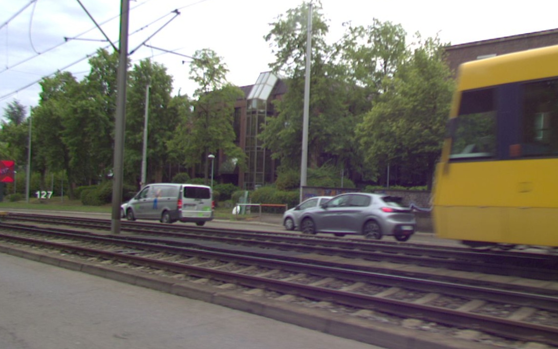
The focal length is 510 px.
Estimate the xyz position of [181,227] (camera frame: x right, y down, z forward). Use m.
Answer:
(-3.98, 2.16, 21.94)

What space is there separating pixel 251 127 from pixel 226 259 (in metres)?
35.9

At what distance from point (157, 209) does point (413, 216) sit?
13.2 m

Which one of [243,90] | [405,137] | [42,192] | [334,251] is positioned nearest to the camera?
[334,251]

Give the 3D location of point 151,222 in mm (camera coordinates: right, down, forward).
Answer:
(-5652, 2111, 23775)

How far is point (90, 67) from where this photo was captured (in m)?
54.7

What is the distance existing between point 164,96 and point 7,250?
123 ft

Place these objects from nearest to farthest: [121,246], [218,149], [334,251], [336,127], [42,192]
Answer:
[334,251]
[121,246]
[336,127]
[218,149]
[42,192]

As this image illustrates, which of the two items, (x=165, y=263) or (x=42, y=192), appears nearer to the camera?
(x=165, y=263)

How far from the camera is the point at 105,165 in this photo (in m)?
54.0

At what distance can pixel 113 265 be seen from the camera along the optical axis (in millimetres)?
10571

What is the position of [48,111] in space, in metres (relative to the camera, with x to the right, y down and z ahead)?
(-24.45, -6.56, 58.17)

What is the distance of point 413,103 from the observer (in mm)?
21466

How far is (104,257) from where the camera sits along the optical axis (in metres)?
12.9

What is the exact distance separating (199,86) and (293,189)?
11.0m

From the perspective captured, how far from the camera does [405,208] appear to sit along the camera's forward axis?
45.3 ft

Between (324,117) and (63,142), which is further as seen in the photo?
(63,142)

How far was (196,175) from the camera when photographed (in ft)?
183

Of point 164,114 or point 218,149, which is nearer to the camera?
point 218,149

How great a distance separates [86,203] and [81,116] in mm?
8930

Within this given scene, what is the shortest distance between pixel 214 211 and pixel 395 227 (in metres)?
10.2

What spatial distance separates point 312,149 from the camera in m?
34.8

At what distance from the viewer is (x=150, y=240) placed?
16.8 m
